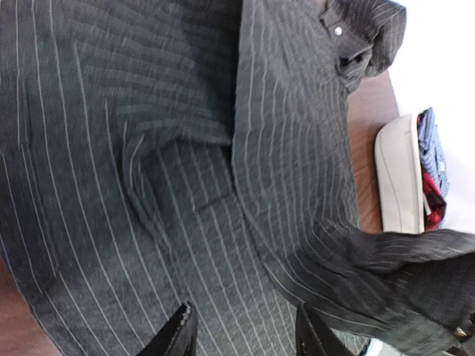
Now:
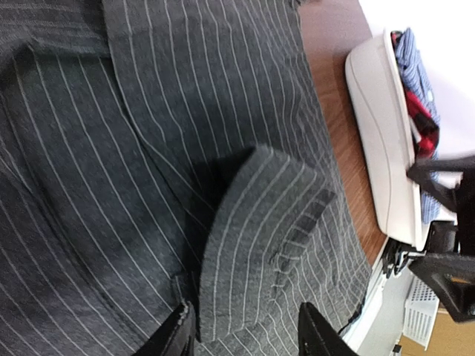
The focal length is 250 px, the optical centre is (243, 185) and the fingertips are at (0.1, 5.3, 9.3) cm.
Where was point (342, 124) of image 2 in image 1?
[368, 194]
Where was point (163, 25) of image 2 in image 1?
[270, 127]
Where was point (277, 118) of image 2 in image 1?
[325, 196]
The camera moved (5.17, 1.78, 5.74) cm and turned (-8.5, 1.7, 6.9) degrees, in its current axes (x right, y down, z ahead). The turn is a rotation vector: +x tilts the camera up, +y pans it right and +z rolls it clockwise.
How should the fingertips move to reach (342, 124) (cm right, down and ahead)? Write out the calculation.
Same point in image 1: (368, 194)
Lens distortion: too large to triangulate
Depth by eye ~ 28.8 cm
Right of the camera ~ 12.3 cm
Down from the camera ~ -7.6 cm
From the fingertips = (right, down, depth) - fingertips = (12.3, -7.6, 28.8) - (0.1, 5.3, 9.3) = (12.2, -12.9, 19.5) cm
Between the fingers? no
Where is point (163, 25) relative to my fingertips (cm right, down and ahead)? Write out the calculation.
Same point in image 1: (270, 127)
Lens distortion: too large to triangulate
Depth by eye ~ 11.5 cm
Right of the camera ~ -4.5 cm
Down from the camera ~ -8.9 cm
From the fingertips = (right, down, depth) - fingertips = (-4.5, -8.9, 11.5) - (0.1, 5.3, 9.3) = (-4.6, -14.2, 2.2) cm
Between the fingers? no
